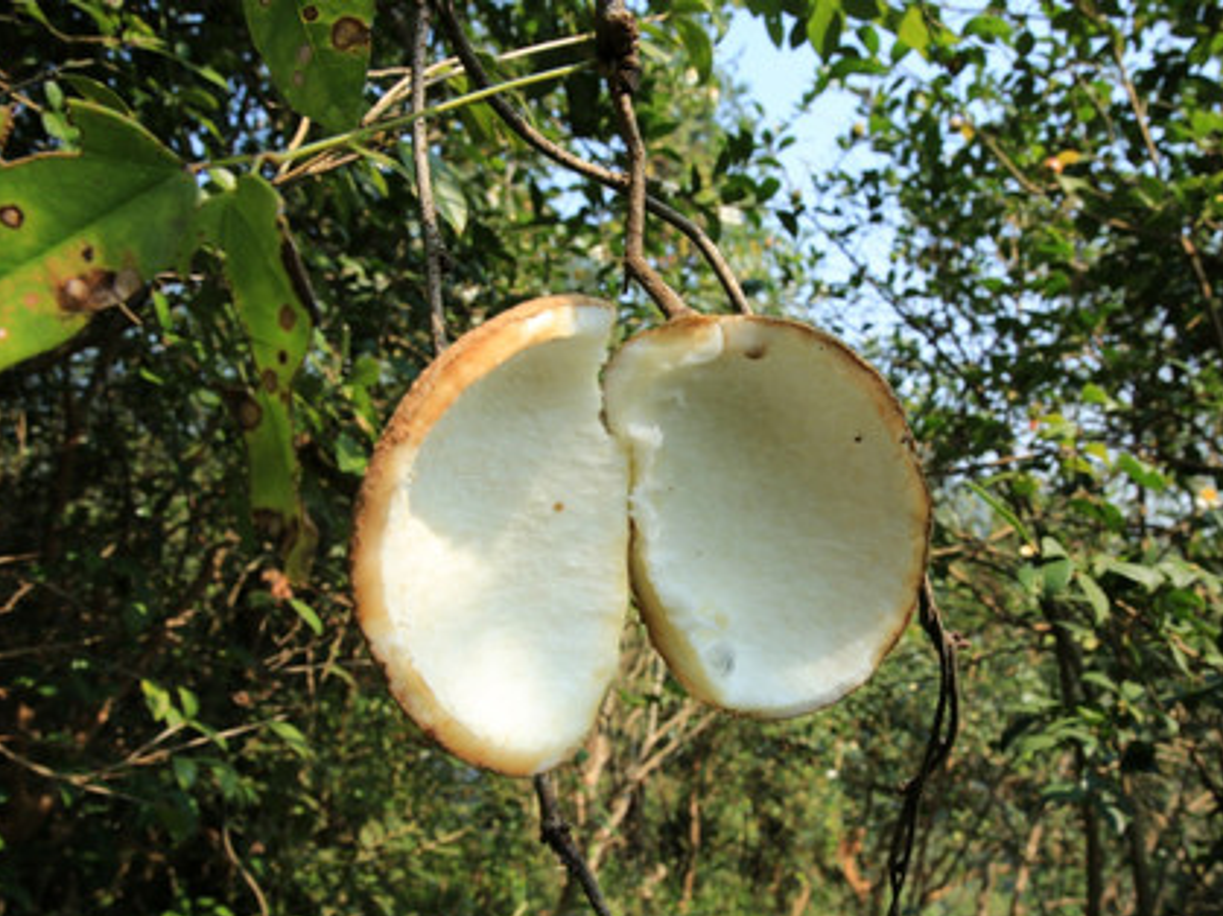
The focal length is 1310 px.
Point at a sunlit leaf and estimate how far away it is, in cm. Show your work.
Location: (269, 351)
Endpoints: (246, 176), (293, 579)
Apparent size = √((293 − 246)² + (579 − 176)²) = 406 px
Real size ≈ 7.6 cm
Distance from the camera = focal length × real size ÷ apparent size = 1310 × 7.6 ÷ 406 = 24.5 cm
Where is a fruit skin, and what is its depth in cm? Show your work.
Location: (398, 471)
Endpoints: (433, 733), (474, 331)
Apparent size = √((474 − 433)² + (733 − 331)²) = 404 px
Real size ≈ 7.6 cm
Distance from the camera = focal length × real size ÷ apparent size = 1310 × 7.6 ÷ 404 = 24.6 cm
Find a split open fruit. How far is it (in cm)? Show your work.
Location: (646, 506)
Endpoints: (354, 570), (920, 476)
Apparent size = √((920 − 354)² + (570 − 476)²) = 574 px
Real size ≈ 13.0 cm
Distance from the camera = focal length × real size ÷ apparent size = 1310 × 13.0 ÷ 574 = 29.7 cm
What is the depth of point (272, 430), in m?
0.263
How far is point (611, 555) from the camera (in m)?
0.307
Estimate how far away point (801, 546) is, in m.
0.316
